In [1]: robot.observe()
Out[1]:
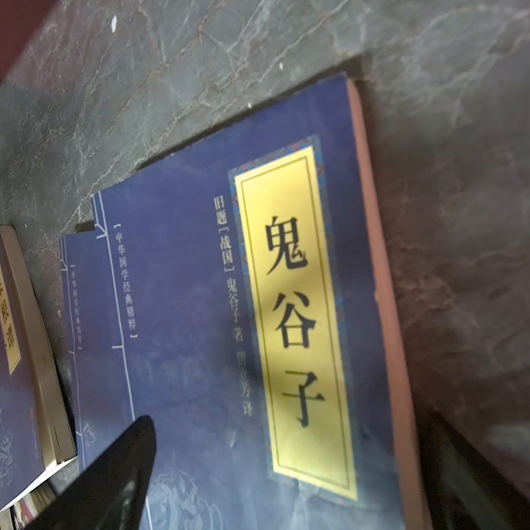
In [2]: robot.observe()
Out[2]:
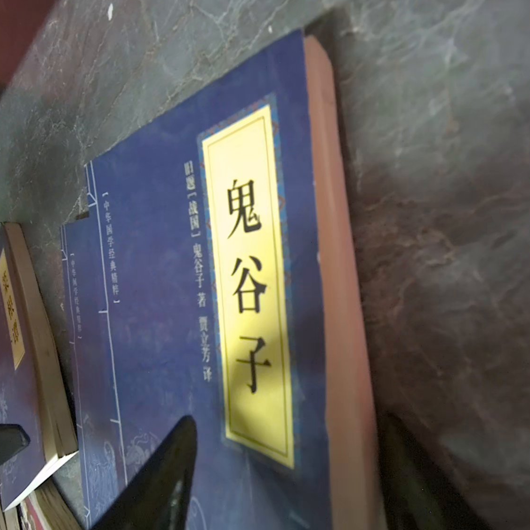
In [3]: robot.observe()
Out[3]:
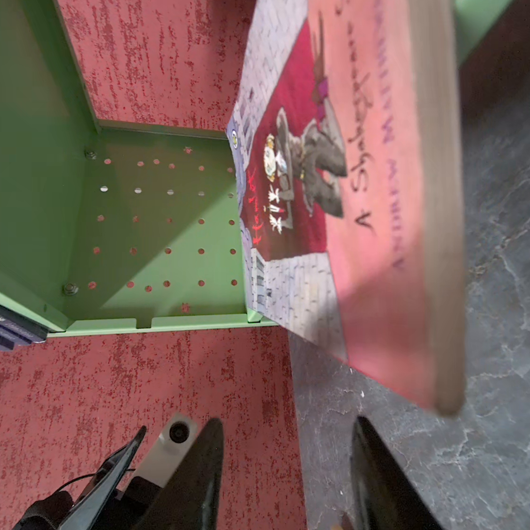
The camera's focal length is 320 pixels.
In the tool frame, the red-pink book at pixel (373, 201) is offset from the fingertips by 0.8 inches right, 2.6 inches up and 0.2 inches forward.
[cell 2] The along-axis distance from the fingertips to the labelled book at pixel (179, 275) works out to 1.5 inches.
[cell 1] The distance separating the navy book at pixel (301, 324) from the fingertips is 1.3 inches.
